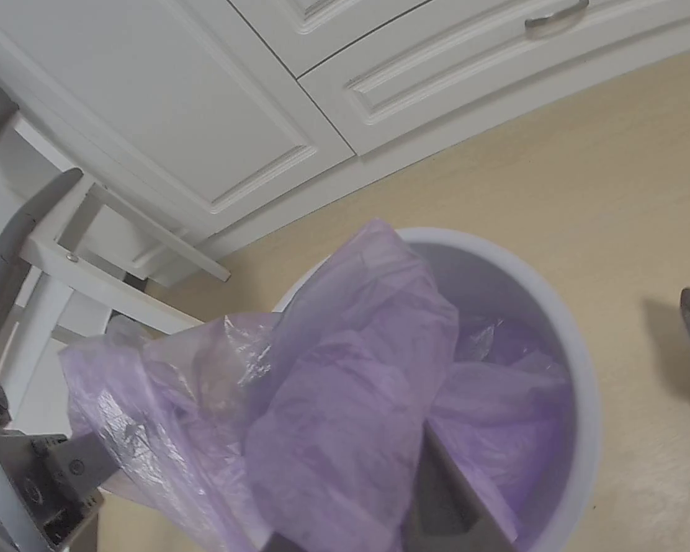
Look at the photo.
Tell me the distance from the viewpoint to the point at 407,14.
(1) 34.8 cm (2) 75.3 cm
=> (1)
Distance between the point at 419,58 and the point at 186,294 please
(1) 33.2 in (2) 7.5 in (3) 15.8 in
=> (1)
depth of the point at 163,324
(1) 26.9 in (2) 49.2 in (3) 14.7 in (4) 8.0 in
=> (3)
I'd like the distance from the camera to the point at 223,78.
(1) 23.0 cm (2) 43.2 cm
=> (2)
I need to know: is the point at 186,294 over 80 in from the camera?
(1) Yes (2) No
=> (2)
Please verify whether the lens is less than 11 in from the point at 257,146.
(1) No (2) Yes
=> (1)
